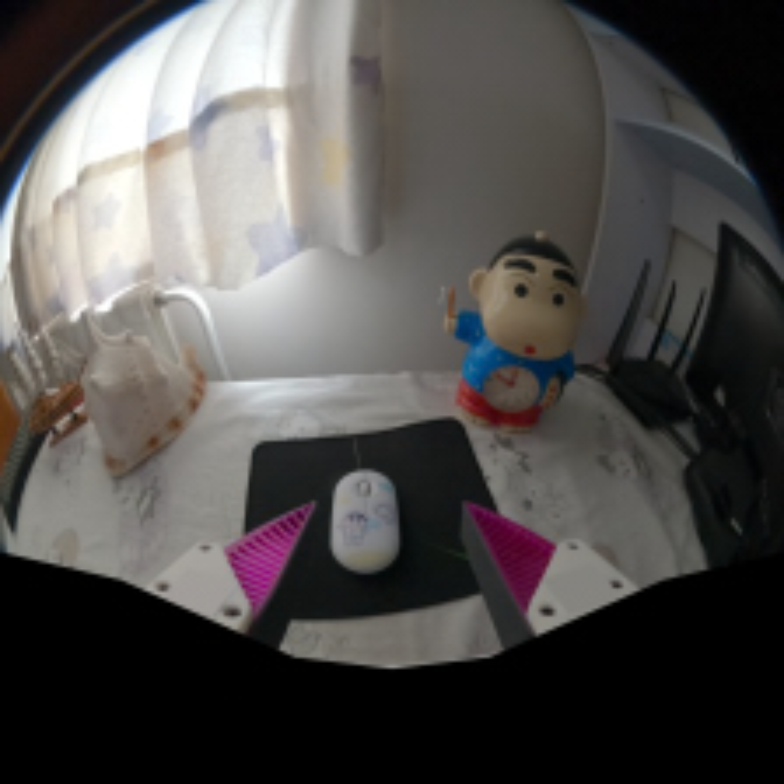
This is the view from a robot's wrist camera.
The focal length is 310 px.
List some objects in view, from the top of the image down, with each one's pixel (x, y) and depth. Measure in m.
cartoon boy figurine clock: [523, 330]; 0.258 m
black mouse pad: [435, 470]; 0.316 m
white computer mouse: [365, 509]; 0.255 m

